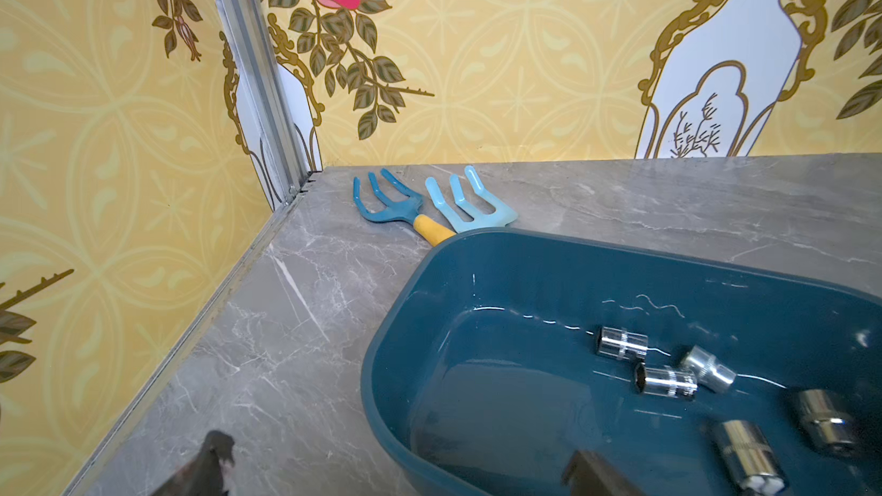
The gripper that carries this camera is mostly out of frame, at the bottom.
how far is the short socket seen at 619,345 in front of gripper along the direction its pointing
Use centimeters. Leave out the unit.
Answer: 12.0
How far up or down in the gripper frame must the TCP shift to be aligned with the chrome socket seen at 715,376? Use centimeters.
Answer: 5.8 down
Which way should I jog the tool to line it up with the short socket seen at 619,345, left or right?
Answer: right
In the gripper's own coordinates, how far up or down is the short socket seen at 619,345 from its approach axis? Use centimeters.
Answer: 5.6 down
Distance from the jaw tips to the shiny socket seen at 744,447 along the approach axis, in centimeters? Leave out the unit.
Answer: 5.8
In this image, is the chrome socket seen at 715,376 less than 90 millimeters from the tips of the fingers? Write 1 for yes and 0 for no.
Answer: 0
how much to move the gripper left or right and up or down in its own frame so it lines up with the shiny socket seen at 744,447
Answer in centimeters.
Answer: 17.5 to the right; 6.6 down
